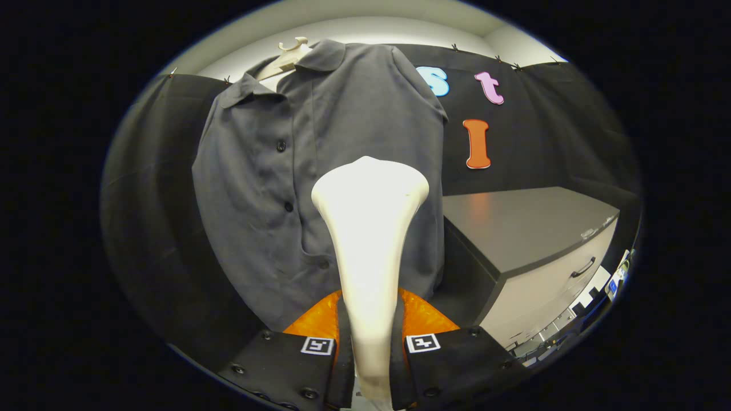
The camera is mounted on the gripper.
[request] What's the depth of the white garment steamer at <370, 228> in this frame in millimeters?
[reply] It's about 126mm away.
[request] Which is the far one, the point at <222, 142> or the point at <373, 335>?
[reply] I'd go with the point at <222, 142>.
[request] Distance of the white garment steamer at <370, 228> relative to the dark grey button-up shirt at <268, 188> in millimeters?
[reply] Estimated: 200mm.
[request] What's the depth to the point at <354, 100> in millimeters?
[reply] I'd estimate 217mm.
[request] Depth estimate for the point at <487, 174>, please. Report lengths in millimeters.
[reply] The point at <487, 174> sits about 903mm away.
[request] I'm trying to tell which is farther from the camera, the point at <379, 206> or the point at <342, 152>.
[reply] The point at <342, 152> is farther.
